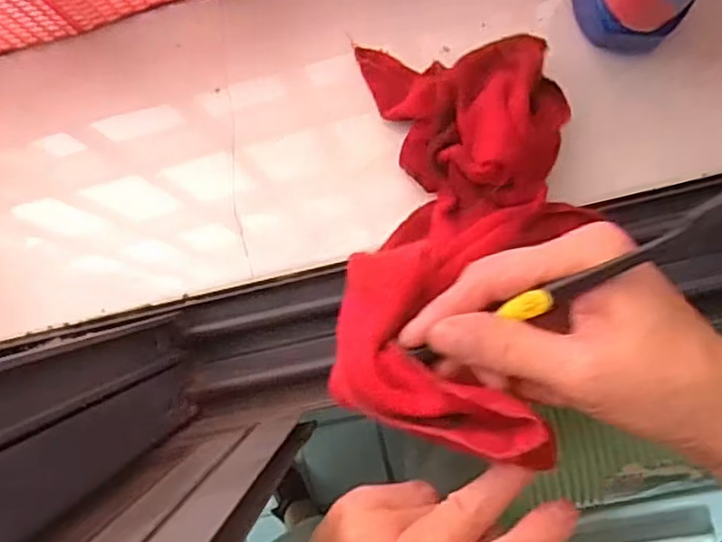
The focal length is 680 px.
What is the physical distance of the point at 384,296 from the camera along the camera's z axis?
0.32 m

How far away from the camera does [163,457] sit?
12.64 inches

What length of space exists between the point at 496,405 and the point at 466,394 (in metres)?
0.01

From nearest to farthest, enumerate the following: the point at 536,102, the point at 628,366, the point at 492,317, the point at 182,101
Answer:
the point at 628,366, the point at 492,317, the point at 536,102, the point at 182,101

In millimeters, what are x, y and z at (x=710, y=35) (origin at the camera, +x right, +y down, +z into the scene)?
(198, -134, 402)

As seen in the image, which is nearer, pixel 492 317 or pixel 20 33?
pixel 492 317

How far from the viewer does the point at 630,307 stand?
0.25m

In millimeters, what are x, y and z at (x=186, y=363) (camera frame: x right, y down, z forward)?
(-107, 57, 412)

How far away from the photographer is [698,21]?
403 millimetres

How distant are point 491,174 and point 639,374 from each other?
0.503 feet

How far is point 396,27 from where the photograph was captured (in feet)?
1.50

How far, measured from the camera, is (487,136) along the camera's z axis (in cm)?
36.9

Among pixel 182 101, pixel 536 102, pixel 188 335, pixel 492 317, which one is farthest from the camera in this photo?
pixel 182 101

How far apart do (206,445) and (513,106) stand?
230mm

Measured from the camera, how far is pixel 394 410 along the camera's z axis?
29.3 centimetres

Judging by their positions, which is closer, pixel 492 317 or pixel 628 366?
pixel 628 366

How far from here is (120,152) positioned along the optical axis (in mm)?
702

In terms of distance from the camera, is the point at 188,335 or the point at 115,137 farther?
the point at 115,137

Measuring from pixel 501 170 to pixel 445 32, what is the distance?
5.22 inches

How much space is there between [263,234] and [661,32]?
0.83m

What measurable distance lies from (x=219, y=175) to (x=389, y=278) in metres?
0.70

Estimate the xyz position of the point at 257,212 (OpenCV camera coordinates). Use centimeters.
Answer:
(-17.0, -9.6, 111.6)

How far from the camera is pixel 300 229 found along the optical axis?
114.7cm
